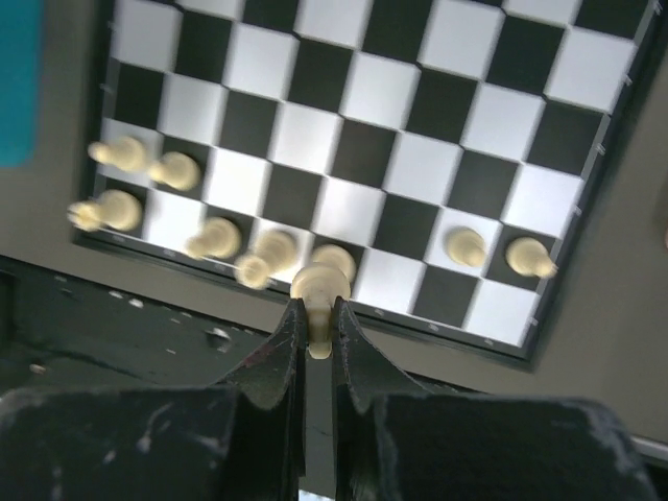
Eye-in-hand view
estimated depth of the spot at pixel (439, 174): 23.7 cm.
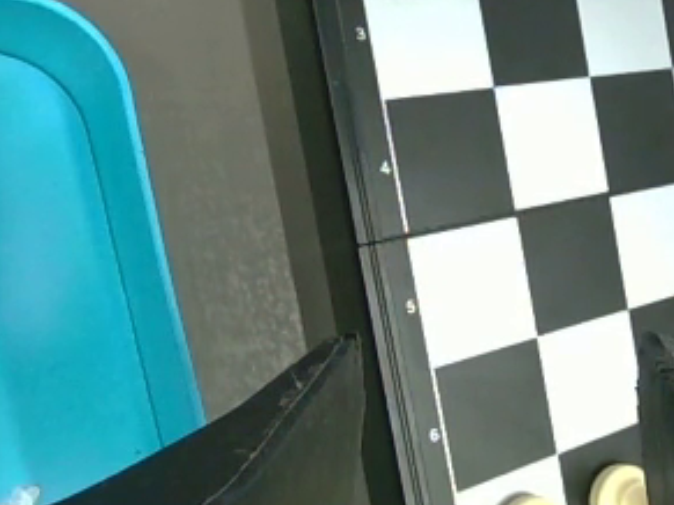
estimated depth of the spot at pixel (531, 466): 25.5 cm.
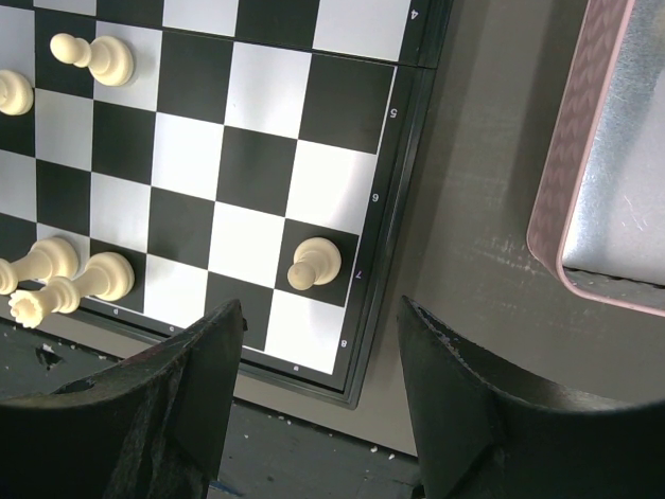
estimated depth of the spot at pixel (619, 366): 18.9 cm.
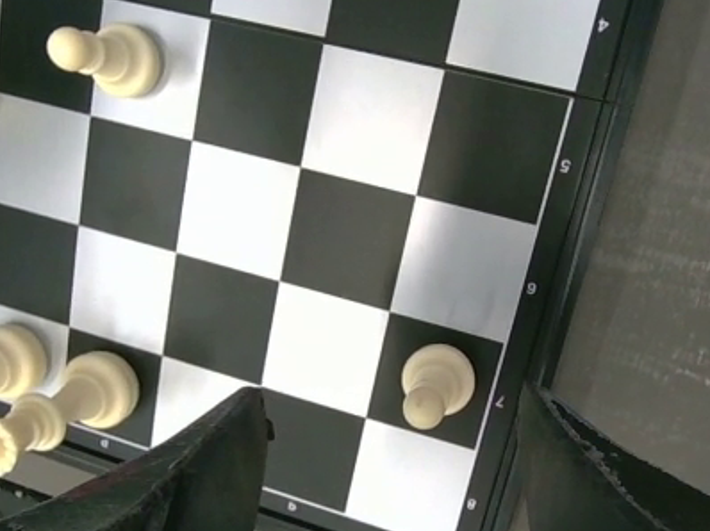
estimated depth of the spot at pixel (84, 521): 8.0 cm.
